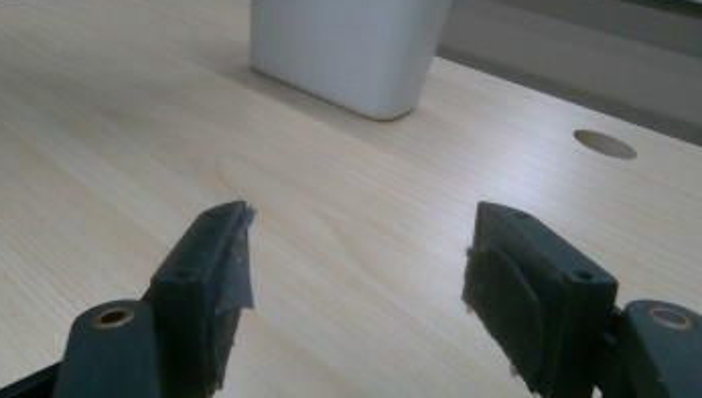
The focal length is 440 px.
<question>is the spot at (x=49, y=311) behind the point near (x=352, y=29) depth-wise</question>
<answer>no</answer>
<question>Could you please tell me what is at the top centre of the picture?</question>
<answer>The lower part of a white container</answer>
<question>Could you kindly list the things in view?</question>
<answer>In view are two black gripper jaws, a white container, and a light wood-grain tabletop with an oval-looking hole.</answer>
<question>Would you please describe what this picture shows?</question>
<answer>A dark gripper with two open, worn-looking jaws is held over a light wood-grain table, with the lower part of a white container standing further back.</answer>
<question>Give me the direct distance from the point near (x=352, y=29) to the spot at (x=244, y=317).</question>
<answer>21.3 centimeters</answer>
<question>I want to know how far the spot at (x=285, y=133) is from the spot at (x=345, y=130).</question>
<answer>4.4 centimeters</answer>
<question>Determine whether the spot at (x=244, y=317) is located at a distance greater than 12 centimeters from the camera.</question>
<answer>yes</answer>
